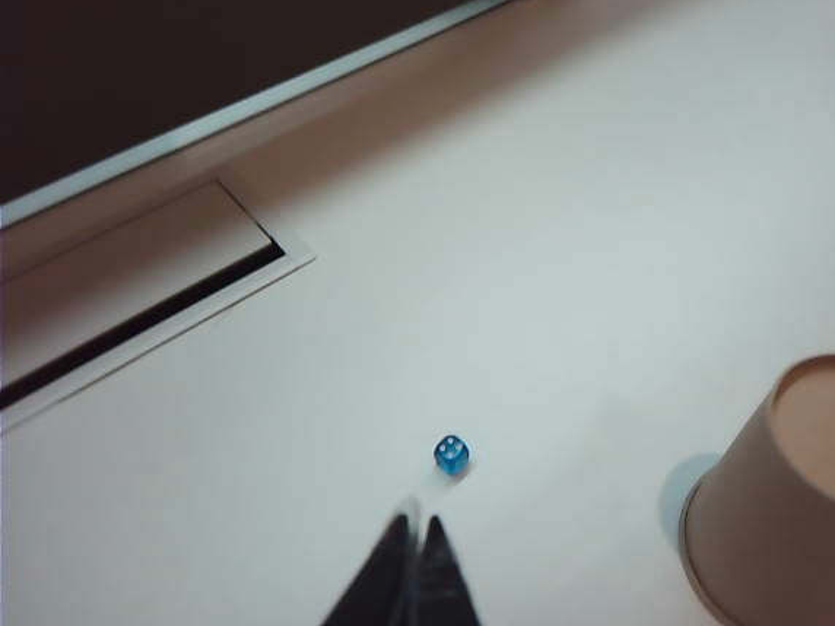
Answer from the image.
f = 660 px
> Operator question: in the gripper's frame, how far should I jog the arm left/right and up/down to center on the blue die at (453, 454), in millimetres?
Left 3 millimetres, down 125 millimetres.
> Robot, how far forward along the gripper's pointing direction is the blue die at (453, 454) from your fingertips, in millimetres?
147 millimetres.
